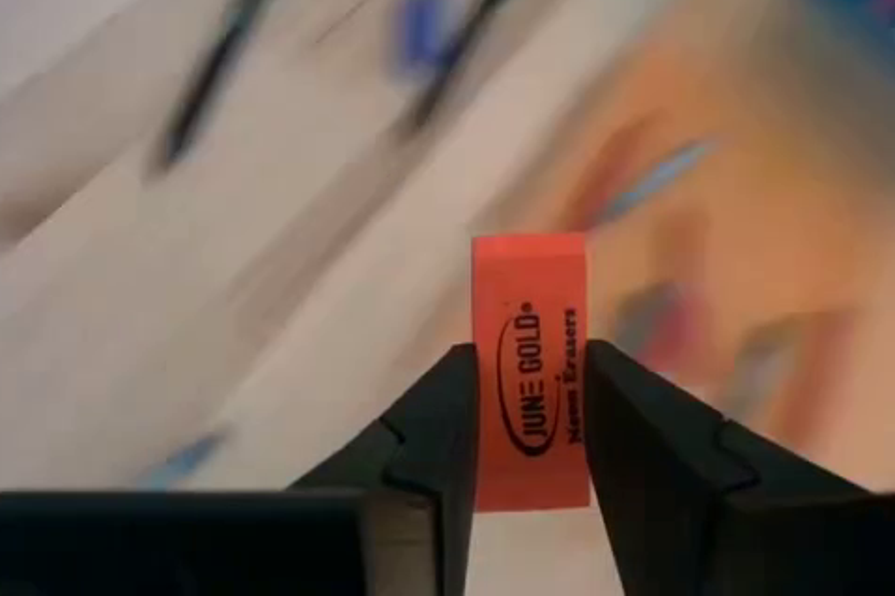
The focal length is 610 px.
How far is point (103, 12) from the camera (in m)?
0.252
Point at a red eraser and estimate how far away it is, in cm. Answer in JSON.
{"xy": [529, 327], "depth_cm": 10.2}
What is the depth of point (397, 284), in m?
0.255
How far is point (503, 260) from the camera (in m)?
0.104
